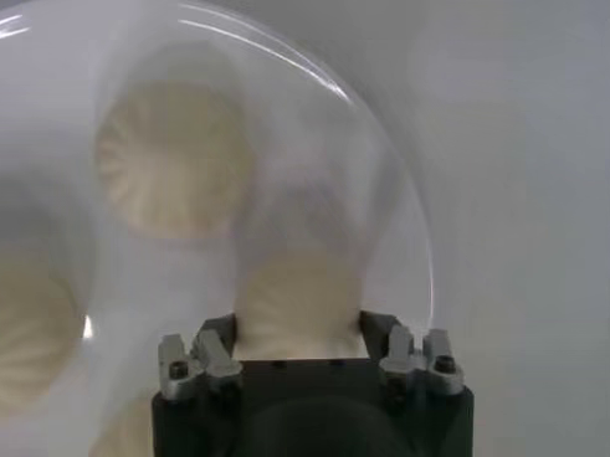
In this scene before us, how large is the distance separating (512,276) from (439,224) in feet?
0.23

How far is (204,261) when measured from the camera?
0.777 ft

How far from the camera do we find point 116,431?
217 millimetres

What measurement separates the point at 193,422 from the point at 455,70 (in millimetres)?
265

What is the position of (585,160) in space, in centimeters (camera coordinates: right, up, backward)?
(20.8, 5.0, -30.9)

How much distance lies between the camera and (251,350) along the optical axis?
0.21 meters

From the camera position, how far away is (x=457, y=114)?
28.1 cm

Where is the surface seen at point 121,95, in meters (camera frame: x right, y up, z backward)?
(-0.099, 0.071, -0.216)

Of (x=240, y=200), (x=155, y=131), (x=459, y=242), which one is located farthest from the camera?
(x=459, y=242)

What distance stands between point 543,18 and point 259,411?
1.065 feet

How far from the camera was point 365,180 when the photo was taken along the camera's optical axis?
0.25 m

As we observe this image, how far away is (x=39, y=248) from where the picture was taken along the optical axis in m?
0.21

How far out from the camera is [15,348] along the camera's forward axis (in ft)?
0.56

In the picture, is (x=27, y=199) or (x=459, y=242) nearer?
(x=27, y=199)

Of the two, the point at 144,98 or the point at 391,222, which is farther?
the point at 391,222

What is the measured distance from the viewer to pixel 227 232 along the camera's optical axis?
240 millimetres

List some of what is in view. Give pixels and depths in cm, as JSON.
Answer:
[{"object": "plate", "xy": [388, 199], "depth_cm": 24.9}]
